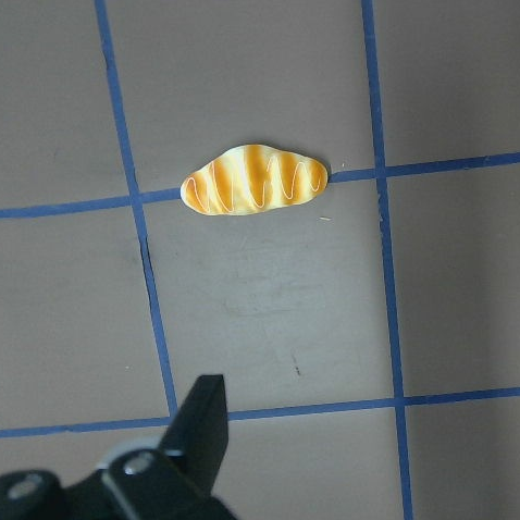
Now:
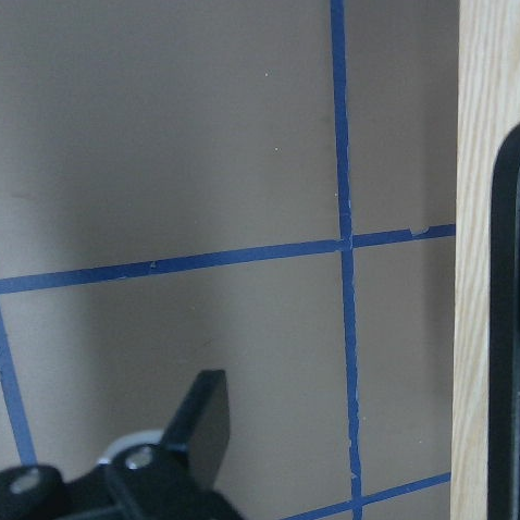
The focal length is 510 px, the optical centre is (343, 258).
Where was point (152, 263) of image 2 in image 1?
[486, 158]
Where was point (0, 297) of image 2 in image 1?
[387, 179]
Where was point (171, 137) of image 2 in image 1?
[507, 62]
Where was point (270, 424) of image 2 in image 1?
out of view
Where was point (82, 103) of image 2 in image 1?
[451, 42]
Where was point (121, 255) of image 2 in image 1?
[466, 151]
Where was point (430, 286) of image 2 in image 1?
out of view
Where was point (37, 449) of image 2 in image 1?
[397, 293]
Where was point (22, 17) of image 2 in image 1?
out of view
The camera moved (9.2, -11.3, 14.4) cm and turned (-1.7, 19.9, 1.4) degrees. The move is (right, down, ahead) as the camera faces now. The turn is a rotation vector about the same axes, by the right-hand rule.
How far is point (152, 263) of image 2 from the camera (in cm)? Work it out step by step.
Match in image 1: (486, 158)
Lens distortion: small
Without the rotation = (486, 158) rotated by (1.7, -19.9, -1.4) degrees = (303, 144)
Parallax in x = 303 - 152 = 151 px
Pixels from centre = 303 - 343 = -40 px
Depth = (focal length × move right - pixels from centre × move ahead) / parallax = (510 × 9.2 - (-40) × 14.4) / 151 = (4692 - (-576)) / 151 = 5268 / 151 = 34.9 cm
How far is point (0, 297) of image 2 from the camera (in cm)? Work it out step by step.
Match in image 1: (387, 179)
Lens distortion: small
Without the rotation = (387, 179) rotated by (1.7, -19.9, -1.4) degrees = (204, 162)
Parallax in x = 204 - 0 = 204 px
Pixels from centre = 204 - 343 = -139 px
Depth = (focal length × move right - pixels from centre × move ahead) / parallax = (510 × 9.2 - (-139) × 14.4) / 204 = (4692 - (-2001.6)) / 204 = 6693.6 / 204 = 32.8 cm
